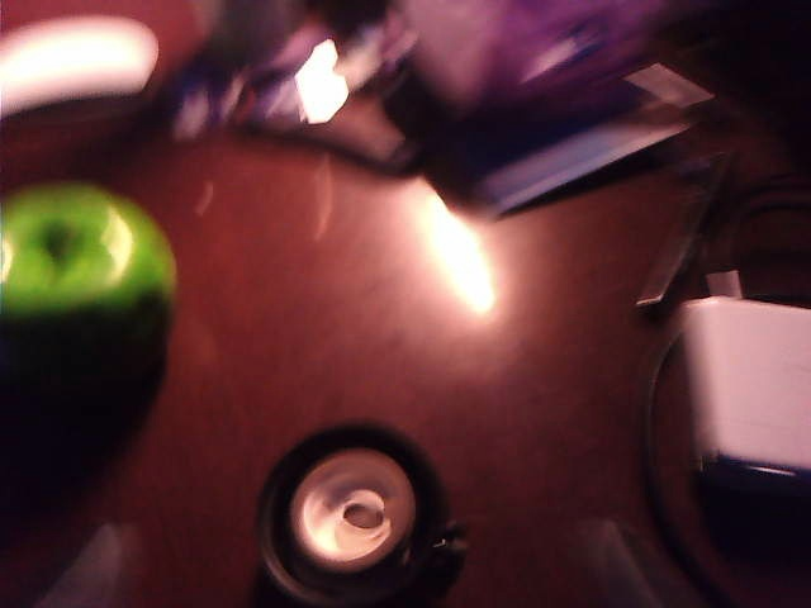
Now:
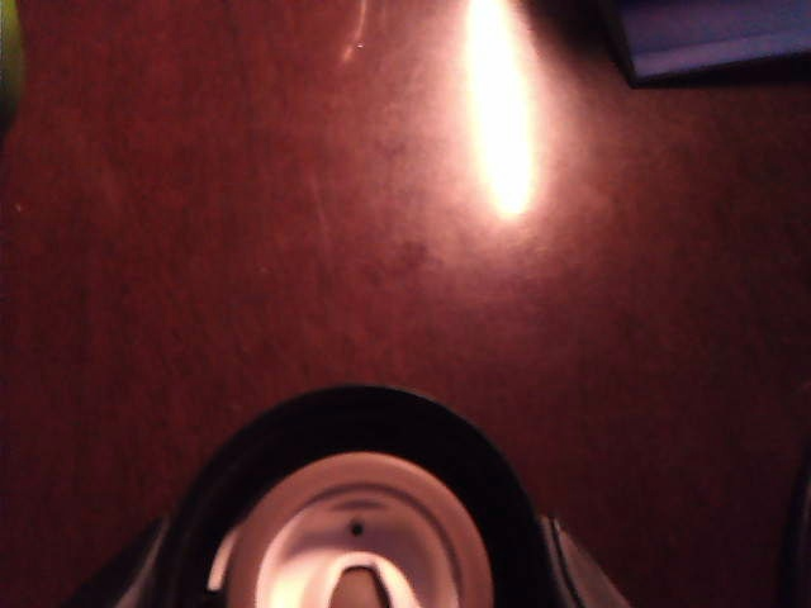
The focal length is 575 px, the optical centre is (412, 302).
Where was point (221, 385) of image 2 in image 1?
[304, 426]
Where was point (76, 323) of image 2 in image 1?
[220, 411]
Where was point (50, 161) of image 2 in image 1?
[184, 331]
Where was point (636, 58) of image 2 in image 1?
[497, 202]
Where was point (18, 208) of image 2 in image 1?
[174, 359]
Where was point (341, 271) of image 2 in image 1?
[354, 354]
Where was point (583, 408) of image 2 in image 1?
[504, 397]
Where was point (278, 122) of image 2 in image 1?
[301, 282]
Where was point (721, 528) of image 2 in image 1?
[595, 444]
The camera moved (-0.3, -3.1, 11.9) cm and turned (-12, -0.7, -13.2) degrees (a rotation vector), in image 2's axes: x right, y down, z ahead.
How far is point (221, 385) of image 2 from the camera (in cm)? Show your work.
Match in image 1: (304, 426)
Lens distortion: small
Without the rotation = (304, 426) rotated by (12, 0.7, 13.2) degrees = (302, 278)
Shift in y = 278 − 385 = -107 px
Pixels from centre = 278 − 302 = -24 px
Depth = (focal length × move down − pixels from centre × move ahead) ÷ shift = (575 × (-3.1) − (-24) × 11.9) ÷ (-107) = (-1782.5 − (-285.6)) ÷ (-107) = -1496.9 ÷ (-107) = 14.0 cm
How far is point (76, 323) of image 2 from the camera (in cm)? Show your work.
Match in image 1: (220, 411)
Lens distortion: small
Without the rotation = (220, 411) rotated by (12, 0.7, 13.2) degrees = (224, 245)
Shift in x = 224 − 76 = 148 px
Pixels from centre = 224 − 412 = -188 px
Depth = (focal length × move right − pixels from centre × move ahead) ÷ shift = (575 × (-0.3) − (-188) × 11.9) ÷ 148 = (-172.5 − (-2237.2)) ÷ 148 = 2064.7 ÷ 148 = 14.0 cm
